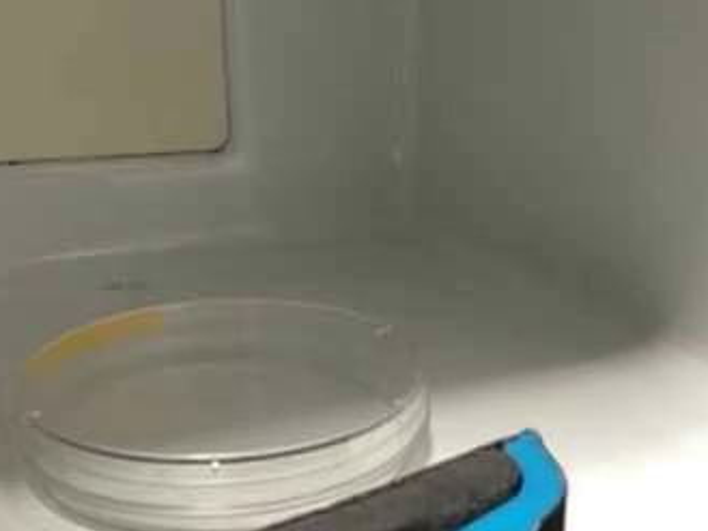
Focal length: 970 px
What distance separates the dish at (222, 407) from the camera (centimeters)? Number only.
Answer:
24.9
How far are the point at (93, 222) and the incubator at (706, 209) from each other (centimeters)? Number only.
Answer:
23.4
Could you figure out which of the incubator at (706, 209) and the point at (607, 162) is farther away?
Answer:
point at (607, 162)
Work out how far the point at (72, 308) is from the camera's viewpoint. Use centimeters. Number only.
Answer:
33.6
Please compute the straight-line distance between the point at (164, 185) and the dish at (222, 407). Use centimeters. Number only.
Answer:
17.0
